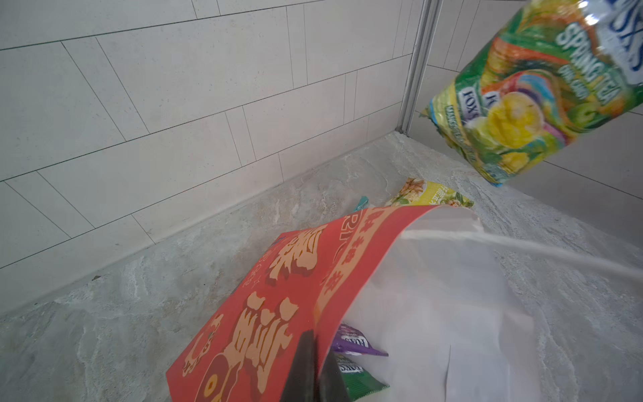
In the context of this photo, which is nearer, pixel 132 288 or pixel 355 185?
pixel 132 288

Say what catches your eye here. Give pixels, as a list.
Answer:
- green packet [358, 383]
- paper bag [264, 313]

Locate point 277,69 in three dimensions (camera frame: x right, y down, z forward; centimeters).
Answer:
(-7.4, -26.1, 45.4)

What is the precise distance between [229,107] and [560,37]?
459 millimetres

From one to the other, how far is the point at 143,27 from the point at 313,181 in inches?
15.26

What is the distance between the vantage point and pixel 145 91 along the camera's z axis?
37.3 centimetres

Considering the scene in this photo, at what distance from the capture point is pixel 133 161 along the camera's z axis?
1.373 feet

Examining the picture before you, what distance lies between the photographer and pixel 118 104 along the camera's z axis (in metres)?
0.36

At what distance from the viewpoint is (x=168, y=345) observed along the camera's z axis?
1.099 ft

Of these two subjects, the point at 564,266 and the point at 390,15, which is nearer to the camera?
the point at 564,266

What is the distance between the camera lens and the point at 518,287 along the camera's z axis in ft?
1.21

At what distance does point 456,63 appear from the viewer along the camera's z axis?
2.062 ft

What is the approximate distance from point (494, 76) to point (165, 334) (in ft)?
1.72

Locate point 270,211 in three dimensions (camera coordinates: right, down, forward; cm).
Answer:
(-9.8, 0.7, 50.1)

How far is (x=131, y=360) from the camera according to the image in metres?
0.32

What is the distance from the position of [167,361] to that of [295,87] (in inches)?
20.26

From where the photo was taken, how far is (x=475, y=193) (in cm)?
50.5

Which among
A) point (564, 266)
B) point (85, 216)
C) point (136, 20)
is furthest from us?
point (85, 216)
